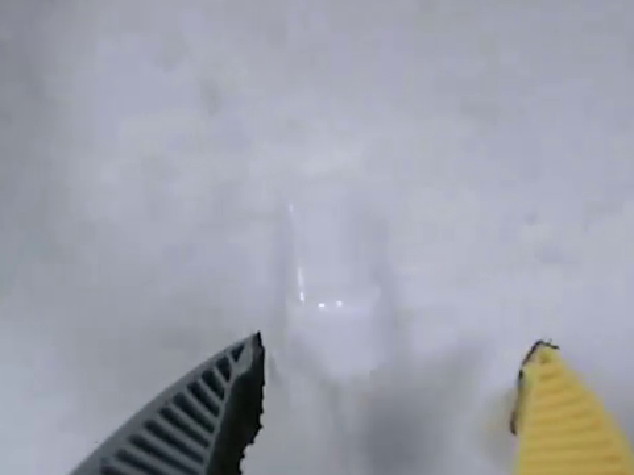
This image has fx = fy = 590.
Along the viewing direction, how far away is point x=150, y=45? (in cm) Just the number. 13.9
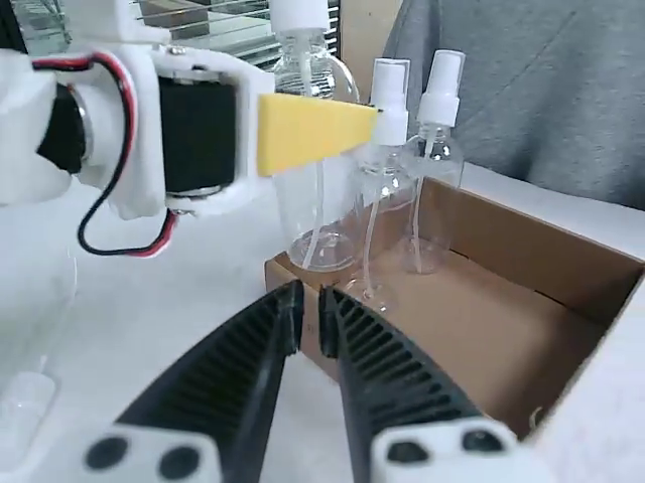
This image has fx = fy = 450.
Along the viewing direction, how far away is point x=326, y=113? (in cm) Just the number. 16.3
